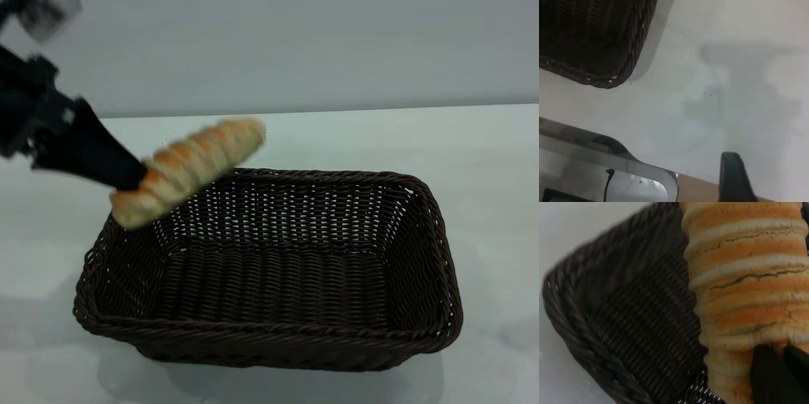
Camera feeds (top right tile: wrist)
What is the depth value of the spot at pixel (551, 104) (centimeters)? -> 40.2 cm
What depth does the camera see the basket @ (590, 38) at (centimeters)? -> 36.6 cm
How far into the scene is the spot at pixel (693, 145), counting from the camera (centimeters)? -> 39.7 cm
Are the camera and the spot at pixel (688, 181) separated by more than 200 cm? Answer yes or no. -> no
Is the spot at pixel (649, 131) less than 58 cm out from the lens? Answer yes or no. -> yes
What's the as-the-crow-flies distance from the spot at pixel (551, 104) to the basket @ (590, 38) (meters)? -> 0.116 m
